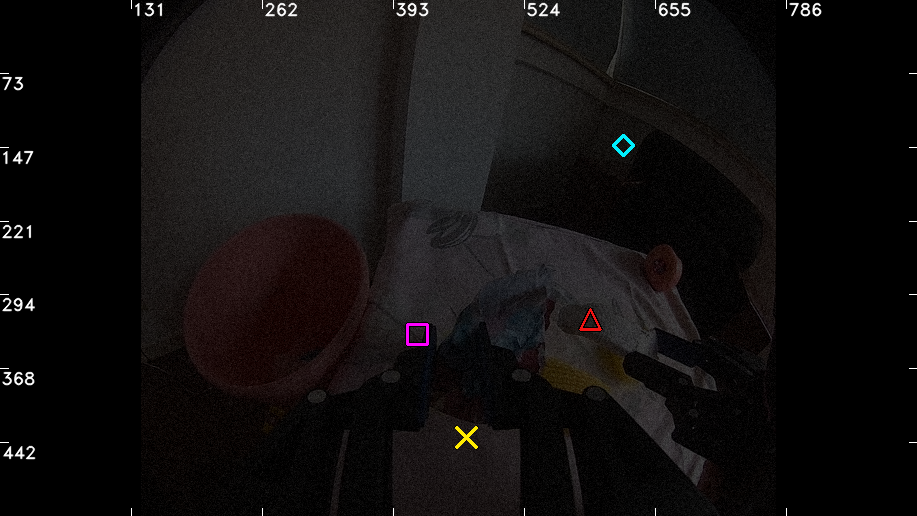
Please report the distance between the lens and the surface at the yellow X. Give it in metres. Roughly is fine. 0.16 m
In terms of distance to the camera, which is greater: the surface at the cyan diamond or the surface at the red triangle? the surface at the cyan diamond
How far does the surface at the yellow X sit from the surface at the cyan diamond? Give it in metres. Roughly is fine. 1.57 m
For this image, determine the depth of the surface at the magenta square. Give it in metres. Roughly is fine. 0.21 m
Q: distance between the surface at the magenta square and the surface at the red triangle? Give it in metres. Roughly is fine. 0.14 m
